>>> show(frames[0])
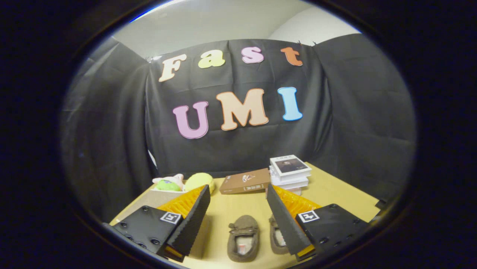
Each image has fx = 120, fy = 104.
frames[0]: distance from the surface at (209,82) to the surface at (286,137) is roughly 82.6 cm
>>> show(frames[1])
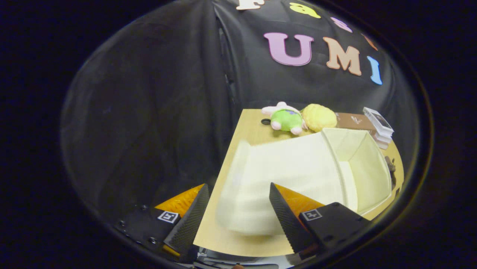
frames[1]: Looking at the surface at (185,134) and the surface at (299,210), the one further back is the surface at (185,134).
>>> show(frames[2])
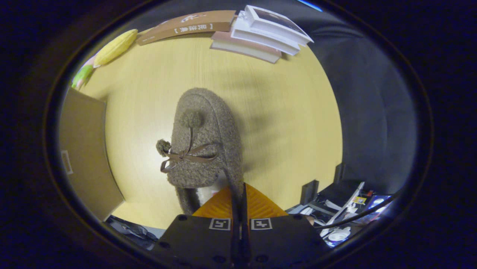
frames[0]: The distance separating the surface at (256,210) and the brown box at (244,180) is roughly 21.9 cm.
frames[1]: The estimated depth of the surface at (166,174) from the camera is 35.7 cm.
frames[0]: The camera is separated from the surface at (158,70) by 83.7 cm.
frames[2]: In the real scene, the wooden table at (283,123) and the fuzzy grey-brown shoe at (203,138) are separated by 19.4 cm, point to point.
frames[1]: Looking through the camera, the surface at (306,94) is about 77.1 cm away.
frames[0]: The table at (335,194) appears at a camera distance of 38.2 cm.
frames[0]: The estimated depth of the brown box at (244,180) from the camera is 61.7 cm.
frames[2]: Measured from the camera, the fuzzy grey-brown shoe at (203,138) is 10.6 cm away.
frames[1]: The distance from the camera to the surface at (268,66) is 68.5 cm.
